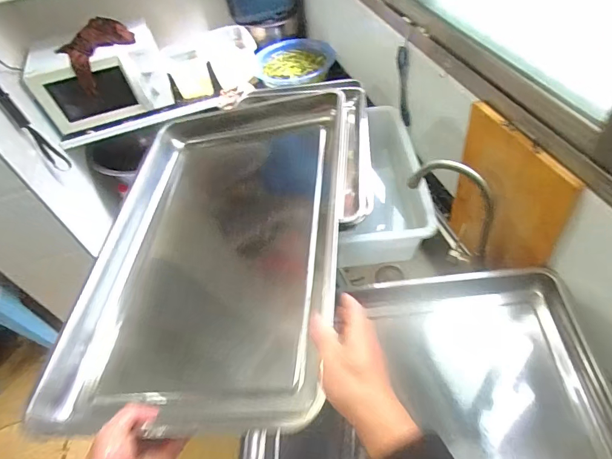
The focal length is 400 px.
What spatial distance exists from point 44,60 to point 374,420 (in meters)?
1.271

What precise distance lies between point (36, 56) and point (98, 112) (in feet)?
0.752

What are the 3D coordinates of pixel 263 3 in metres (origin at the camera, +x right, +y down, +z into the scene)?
(-0.145, -0.786, 1.412)

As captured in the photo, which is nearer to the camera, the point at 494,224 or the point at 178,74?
the point at 494,224

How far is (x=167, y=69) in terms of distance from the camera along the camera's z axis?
52.21 inches

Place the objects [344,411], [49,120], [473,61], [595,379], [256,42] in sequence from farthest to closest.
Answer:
[256,42], [49,120], [473,61], [595,379], [344,411]

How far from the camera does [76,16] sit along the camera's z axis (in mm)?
1179

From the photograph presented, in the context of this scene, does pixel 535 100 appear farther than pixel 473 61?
No

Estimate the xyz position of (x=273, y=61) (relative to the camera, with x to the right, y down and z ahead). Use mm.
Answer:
(-109, -584, 1408)

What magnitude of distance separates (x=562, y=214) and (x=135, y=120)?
1294 millimetres

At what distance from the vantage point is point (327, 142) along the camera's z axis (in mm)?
700

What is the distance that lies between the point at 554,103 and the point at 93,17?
121.3 centimetres

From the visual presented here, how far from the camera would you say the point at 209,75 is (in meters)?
1.395

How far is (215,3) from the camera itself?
138.5cm

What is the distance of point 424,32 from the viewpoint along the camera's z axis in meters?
0.843

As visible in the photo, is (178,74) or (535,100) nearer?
(535,100)

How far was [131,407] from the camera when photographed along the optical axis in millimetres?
461

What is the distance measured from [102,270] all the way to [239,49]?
1026 millimetres

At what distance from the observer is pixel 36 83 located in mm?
1155

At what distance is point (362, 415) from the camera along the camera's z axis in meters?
0.333

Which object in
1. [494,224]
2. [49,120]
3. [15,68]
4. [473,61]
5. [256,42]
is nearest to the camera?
[473,61]

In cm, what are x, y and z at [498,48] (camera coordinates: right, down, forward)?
(34.0, -31.8, 68.1)

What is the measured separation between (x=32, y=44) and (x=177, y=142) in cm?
65.5
